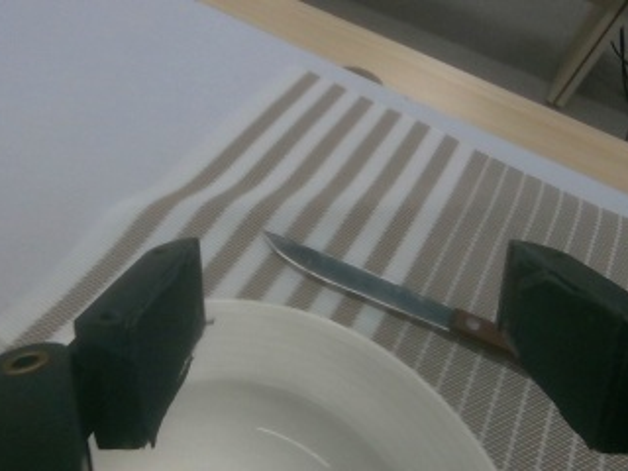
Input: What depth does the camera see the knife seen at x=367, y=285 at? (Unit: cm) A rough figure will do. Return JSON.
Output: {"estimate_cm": 22}
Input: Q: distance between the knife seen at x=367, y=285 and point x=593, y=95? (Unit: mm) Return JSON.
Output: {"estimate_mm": 1779}
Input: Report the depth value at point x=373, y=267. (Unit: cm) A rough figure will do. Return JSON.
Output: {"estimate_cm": 23}
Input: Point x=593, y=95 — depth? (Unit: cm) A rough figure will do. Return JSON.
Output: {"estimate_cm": 158}
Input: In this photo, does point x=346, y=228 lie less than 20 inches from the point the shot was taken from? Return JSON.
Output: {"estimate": true}
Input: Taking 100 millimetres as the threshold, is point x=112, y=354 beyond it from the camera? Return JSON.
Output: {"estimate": false}
